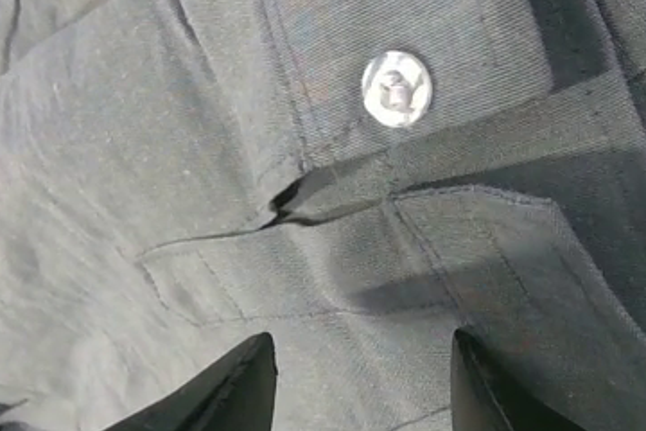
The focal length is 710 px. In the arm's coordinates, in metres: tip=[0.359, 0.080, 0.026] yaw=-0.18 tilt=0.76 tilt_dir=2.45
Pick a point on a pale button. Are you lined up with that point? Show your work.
Pale button: at (395, 87)
Spot straight below the gripper: (391, 331)
Gap right in the picture ≈ 0.008 m
Gap up in the picture ≈ 0.057 m
Picture right, in the arm's axes = (cos(yaw), sin(yaw)) = (cos(-0.18), sin(-0.18)) = (0.984, -0.179)
Picture up, in the arm's axes = (-sin(yaw), cos(yaw)) = (0.179, 0.984)
Move = gap right × picture right + gap up × picture up = 0.008 × (0.984, -0.179) + 0.057 × (0.179, 0.984) = (0.018, 0.055) m
Target = tip + move = (0.359, 0.080) + (0.018, 0.055) = (0.377, 0.135) m
Length of the move = √(0.018² + 0.055²) = 0.058 m
Lined up (within 0.02 m)? 0.058 ≥ 0.02, so no
